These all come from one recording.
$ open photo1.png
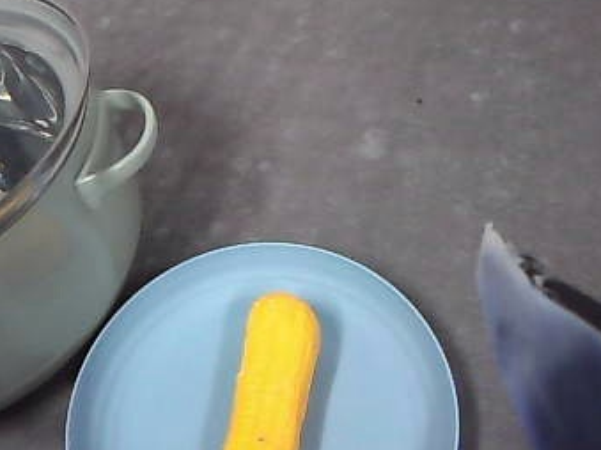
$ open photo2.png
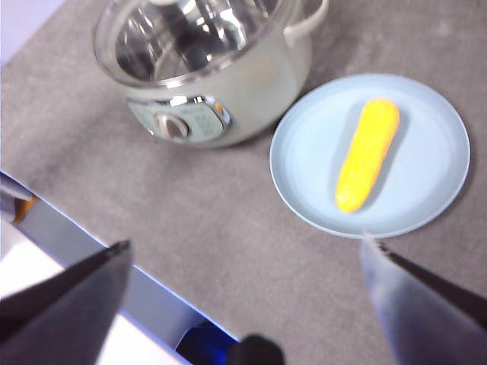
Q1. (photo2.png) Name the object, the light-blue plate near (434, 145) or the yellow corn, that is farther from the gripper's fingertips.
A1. the light-blue plate

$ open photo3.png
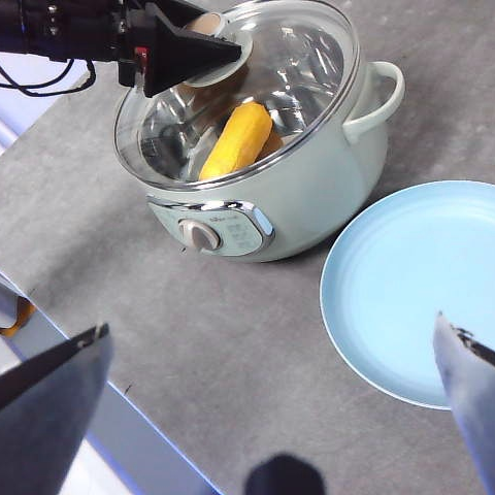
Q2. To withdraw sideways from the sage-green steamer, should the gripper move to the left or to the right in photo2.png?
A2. left

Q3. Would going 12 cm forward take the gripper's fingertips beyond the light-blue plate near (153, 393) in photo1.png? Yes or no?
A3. no

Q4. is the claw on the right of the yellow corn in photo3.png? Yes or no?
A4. yes

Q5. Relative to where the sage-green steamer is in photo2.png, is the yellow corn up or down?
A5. down

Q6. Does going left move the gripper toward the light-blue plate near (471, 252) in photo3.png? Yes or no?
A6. no

